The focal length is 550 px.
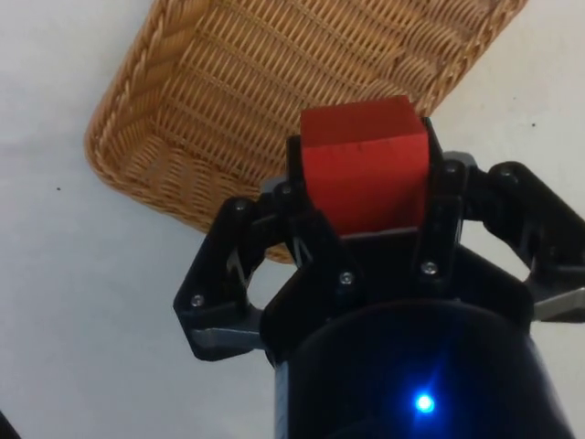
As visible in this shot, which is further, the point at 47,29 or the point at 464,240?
the point at 464,240

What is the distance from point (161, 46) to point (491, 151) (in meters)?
0.275

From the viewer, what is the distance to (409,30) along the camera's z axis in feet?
1.304

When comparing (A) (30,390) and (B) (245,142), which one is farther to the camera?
(A) (30,390)

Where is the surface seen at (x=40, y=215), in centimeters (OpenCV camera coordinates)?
(-21.2, -1.2, 46.8)

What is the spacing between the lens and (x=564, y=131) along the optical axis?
1.504ft

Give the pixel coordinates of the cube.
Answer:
(366,165)

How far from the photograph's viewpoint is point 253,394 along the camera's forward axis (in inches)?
23.18

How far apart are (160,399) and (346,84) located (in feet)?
1.237

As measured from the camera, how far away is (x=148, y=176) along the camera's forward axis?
40.3 cm

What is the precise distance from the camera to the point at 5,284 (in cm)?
50.0

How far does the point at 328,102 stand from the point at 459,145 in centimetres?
12.0

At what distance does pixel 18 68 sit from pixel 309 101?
21.3 cm

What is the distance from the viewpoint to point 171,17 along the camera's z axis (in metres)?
0.342

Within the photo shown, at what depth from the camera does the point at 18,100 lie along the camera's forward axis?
0.419 metres

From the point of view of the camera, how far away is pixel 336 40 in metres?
0.399

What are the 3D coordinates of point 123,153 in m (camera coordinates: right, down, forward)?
(-0.120, -0.054, 0.394)

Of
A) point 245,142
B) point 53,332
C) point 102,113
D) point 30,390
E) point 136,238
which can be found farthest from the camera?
point 30,390
